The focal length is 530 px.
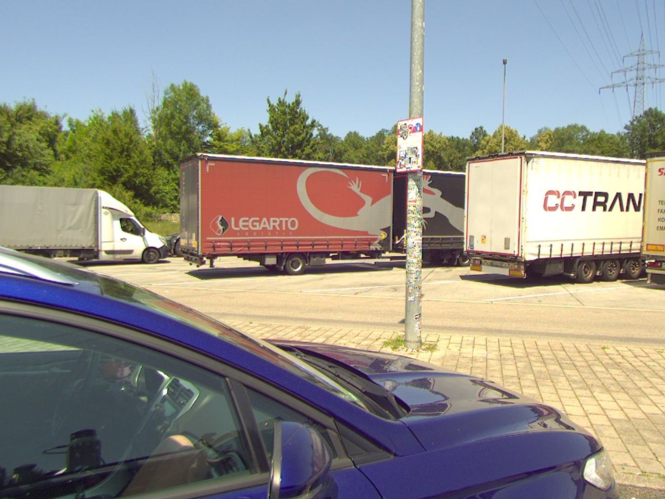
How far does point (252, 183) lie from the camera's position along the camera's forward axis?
59.7 ft

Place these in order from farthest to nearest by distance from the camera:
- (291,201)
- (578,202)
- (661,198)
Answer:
1. (291,201)
2. (578,202)
3. (661,198)

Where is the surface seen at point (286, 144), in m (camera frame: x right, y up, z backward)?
(-3.84, 8.51, -44.73)

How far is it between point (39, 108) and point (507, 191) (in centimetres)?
4845

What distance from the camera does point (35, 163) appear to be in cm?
3904

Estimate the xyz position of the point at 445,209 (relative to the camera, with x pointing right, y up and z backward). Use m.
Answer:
(4.85, 1.65, -22.53)

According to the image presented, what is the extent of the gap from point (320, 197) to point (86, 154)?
89.0 ft

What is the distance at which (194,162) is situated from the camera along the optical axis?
57.0ft

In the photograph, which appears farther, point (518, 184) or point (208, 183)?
point (208, 183)

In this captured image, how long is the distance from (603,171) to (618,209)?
4.85 ft

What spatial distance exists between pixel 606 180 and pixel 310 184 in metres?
10.2

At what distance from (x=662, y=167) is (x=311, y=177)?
37.1 ft

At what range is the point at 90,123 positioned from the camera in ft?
143

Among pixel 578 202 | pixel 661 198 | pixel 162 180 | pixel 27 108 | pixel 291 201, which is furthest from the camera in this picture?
pixel 27 108

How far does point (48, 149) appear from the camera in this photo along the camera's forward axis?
41.6m

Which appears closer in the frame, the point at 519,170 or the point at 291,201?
the point at 519,170

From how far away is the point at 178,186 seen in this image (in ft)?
63.4

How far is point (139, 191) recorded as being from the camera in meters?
38.2

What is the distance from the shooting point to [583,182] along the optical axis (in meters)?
17.0

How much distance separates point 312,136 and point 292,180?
91.3ft

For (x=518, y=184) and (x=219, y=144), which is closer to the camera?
(x=518, y=184)

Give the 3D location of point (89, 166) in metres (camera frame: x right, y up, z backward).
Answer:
(-17.78, 5.87, -39.05)

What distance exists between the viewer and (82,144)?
40.9 metres
